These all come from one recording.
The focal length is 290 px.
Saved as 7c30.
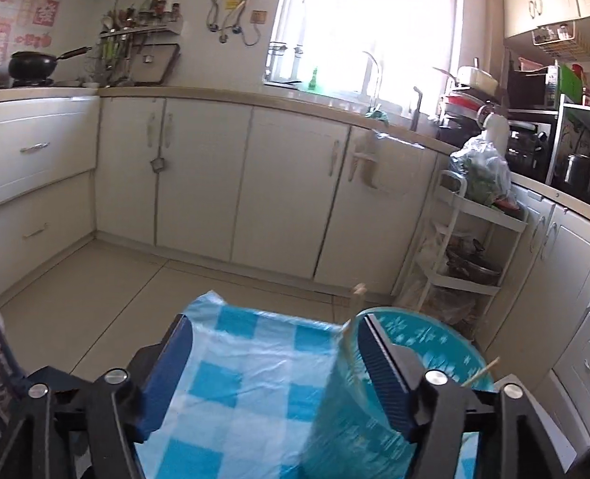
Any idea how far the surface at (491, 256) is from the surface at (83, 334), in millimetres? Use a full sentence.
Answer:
The Euclidean distance from the surface at (491, 256) to the surface at (83, 334) measures 1606 millimeters.
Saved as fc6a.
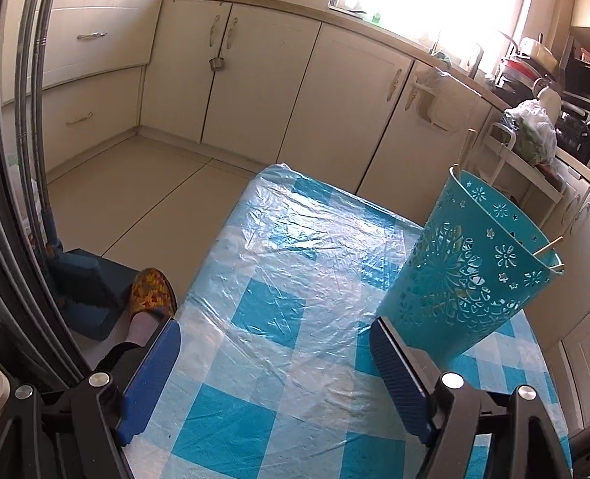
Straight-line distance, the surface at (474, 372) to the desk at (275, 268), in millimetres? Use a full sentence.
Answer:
The distance separating the surface at (474, 372) and the desk at (275, 268) is roughly 259 millimeters.
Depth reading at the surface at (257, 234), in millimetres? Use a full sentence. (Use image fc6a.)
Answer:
The camera's distance to the surface at (257, 234) comes out to 311 millimeters.
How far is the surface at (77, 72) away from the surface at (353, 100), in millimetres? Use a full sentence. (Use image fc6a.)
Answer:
The actual distance between the surface at (77, 72) and the surface at (353, 100) is close to 1036 millimeters.
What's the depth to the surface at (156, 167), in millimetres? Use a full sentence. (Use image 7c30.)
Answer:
The z-distance from the camera to the surface at (156, 167) is 1079 millimeters.
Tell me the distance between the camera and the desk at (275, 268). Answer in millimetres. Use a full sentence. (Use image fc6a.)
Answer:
The desk at (275, 268) is at a depth of 283 millimeters.
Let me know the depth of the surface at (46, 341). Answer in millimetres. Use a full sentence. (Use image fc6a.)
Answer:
The camera's distance to the surface at (46, 341) comes out to 275 millimeters.
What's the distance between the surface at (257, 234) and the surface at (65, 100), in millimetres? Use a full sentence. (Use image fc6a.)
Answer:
A string stretched from the surface at (257, 234) to the surface at (65, 100) would measure 977 millimeters.
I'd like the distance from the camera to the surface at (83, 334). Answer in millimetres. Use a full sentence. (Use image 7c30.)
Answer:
The distance between the lens and the surface at (83, 334) is 744 millimeters.
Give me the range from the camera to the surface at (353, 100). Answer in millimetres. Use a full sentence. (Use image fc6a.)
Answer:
The range from the camera to the surface at (353, 100) is 1019 millimeters.
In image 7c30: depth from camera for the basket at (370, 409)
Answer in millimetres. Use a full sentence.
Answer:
Along the camera's viewing axis, the basket at (370, 409) is 141 millimeters out.
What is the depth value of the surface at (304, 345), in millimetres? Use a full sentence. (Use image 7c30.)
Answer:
In camera coordinates, the surface at (304, 345) has a depth of 392 millimeters.
